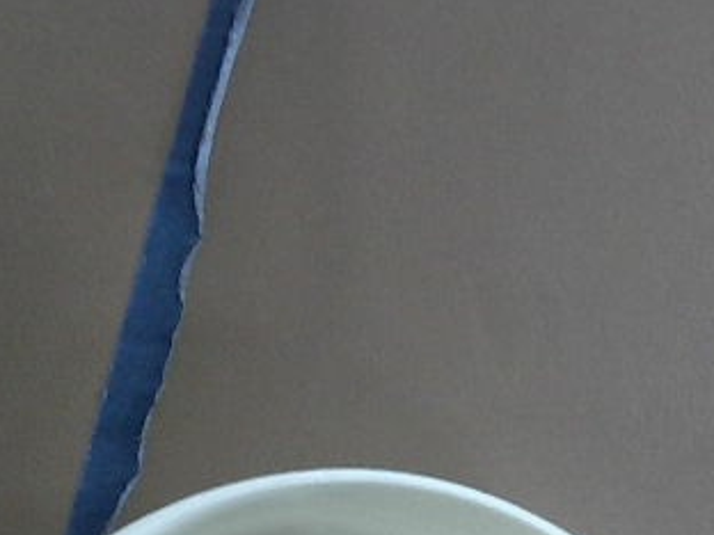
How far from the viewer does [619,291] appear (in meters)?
0.203

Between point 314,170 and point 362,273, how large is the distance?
21 millimetres

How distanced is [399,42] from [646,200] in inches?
2.19

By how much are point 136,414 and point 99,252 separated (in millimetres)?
31

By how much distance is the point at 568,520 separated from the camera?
0.197 meters

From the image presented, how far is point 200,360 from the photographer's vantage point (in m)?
0.195

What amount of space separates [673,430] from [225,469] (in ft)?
0.277

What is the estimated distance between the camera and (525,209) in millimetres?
204

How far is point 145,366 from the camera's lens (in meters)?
0.195

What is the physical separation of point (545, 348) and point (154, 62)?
91 millimetres

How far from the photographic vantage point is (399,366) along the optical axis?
0.198 meters

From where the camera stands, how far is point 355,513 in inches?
7.29

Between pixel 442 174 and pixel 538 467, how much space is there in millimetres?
58

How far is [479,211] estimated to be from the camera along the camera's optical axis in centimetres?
20.3

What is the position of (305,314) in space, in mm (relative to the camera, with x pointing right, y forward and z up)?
(-10, 198, -9)

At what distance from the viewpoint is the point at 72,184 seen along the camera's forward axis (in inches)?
7.78

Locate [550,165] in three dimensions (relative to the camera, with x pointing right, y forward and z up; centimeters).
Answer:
(3.6, 20.5, 1.9)

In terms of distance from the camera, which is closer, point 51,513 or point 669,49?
point 51,513

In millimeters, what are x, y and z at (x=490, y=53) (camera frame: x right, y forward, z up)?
(25, 207, 40)
